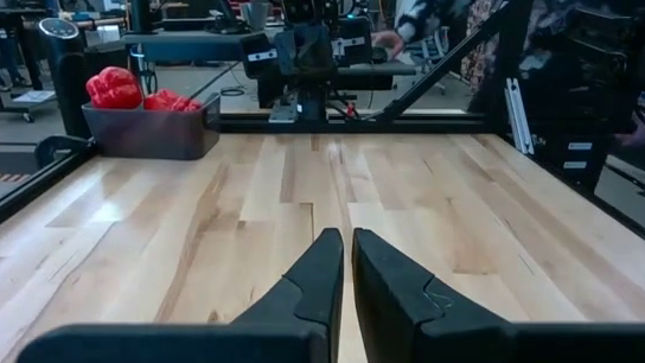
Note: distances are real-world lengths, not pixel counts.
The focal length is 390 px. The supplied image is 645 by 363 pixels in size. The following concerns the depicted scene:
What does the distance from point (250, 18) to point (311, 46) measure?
0.71 metres

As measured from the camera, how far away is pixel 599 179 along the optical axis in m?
0.80

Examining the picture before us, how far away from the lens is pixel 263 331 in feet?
0.11

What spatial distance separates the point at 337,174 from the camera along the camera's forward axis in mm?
566

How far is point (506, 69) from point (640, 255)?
0.42m

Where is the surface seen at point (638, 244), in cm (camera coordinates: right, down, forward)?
(34.1, 6.8, 42.0)

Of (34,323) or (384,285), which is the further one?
(34,323)

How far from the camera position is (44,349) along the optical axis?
3.4 cm

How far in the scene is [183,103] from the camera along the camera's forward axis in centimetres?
58.8

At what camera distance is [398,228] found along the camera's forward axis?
43.9cm

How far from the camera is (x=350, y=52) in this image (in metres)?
0.54

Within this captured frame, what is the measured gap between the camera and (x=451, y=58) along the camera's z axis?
2.306 ft

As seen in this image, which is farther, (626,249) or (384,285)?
(626,249)

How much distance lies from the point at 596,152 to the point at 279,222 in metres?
0.69

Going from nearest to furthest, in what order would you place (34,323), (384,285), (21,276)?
(384,285)
(34,323)
(21,276)

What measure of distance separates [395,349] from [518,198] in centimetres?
50.6

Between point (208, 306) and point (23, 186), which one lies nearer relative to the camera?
point (208, 306)

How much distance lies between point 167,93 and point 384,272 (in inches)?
24.03

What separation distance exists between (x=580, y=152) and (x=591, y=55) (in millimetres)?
186

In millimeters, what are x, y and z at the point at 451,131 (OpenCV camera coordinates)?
(250, -98, 751)

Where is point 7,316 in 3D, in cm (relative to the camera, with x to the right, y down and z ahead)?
(-25.7, 11.0, 30.4)

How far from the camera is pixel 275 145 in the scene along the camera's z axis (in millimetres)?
676

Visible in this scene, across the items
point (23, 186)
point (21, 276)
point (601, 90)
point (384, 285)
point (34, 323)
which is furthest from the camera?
point (601, 90)
